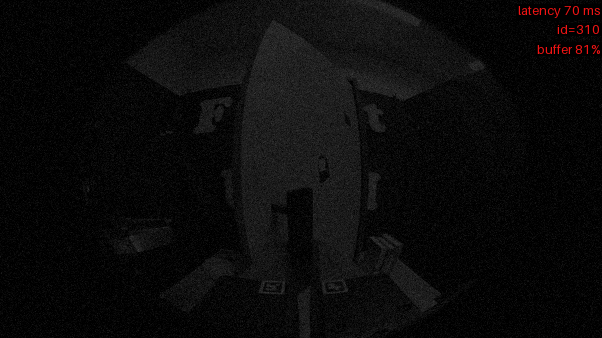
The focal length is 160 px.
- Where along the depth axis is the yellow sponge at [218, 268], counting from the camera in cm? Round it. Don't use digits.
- Forty-eight centimetres
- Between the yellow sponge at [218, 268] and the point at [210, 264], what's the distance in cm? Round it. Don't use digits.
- Five centimetres
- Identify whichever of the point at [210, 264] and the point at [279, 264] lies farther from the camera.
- The point at [210, 264]
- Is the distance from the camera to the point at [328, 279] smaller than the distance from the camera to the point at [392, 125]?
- Yes
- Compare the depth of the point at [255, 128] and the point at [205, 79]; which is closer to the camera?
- The point at [255, 128]
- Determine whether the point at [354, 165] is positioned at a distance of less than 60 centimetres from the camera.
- Yes
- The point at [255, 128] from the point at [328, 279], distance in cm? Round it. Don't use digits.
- Fifteen centimetres
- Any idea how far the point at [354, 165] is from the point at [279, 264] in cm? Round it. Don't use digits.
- Thirty-two centimetres
